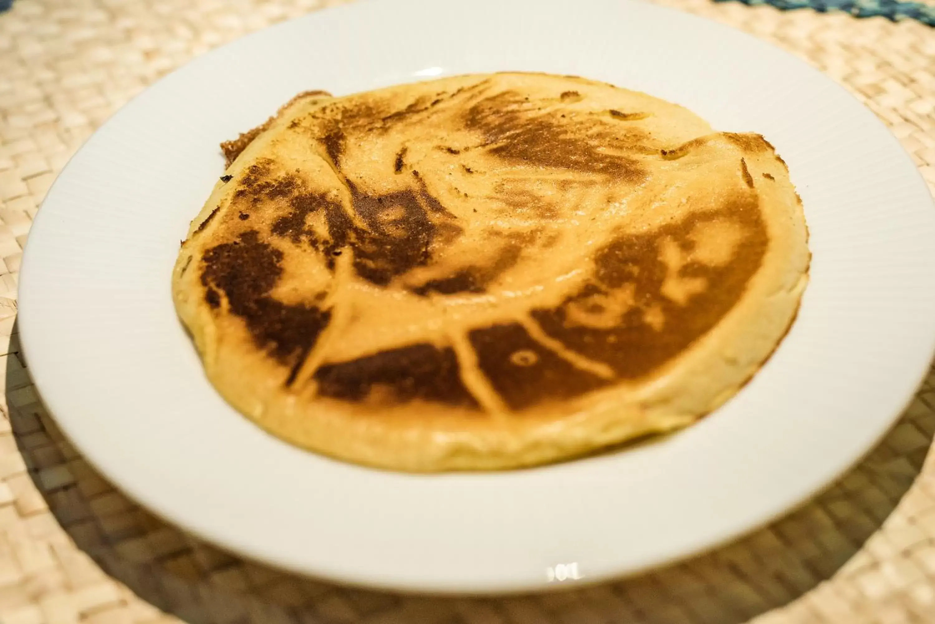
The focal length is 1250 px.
### How far is the pancake at (491, 269) from me, looking through this camera (cm)?
34.5 centimeters.

### How long does the pancake at (491, 269) measure from end to end (cm)?
17.5 centimeters.

